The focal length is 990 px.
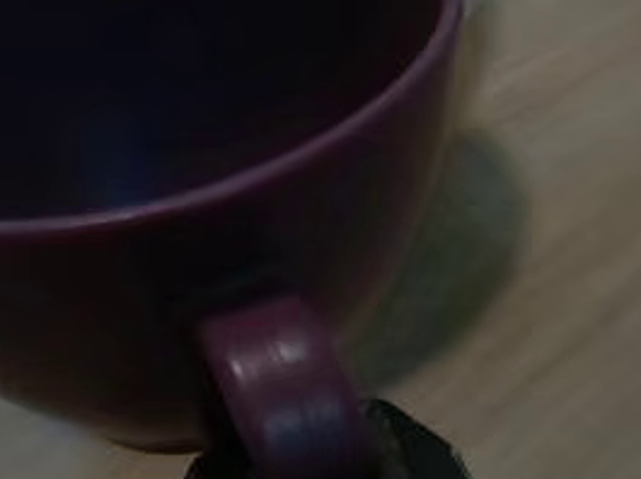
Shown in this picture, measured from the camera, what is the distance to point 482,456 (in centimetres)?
19.5

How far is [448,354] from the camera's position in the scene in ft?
0.721

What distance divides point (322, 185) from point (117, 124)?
0.323ft

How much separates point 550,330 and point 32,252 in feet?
0.489

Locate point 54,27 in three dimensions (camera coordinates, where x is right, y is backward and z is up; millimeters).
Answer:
(-49, -181, 39)

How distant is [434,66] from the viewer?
0.378 ft

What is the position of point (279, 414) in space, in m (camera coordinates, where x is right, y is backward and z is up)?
(-0.004, -0.089, -0.016)

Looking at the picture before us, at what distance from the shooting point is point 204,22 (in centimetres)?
18.2

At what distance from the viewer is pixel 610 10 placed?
34.3 centimetres

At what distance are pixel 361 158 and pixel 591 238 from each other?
151 millimetres

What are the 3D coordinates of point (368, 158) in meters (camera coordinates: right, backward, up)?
(0.005, -0.107, 0.008)

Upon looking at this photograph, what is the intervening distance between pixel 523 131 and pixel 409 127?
0.185m

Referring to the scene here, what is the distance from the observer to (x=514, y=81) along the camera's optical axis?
317 mm

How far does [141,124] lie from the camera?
0.193 metres

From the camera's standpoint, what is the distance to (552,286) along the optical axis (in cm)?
23.2

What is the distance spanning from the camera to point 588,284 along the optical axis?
231mm

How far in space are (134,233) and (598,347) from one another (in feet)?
0.472
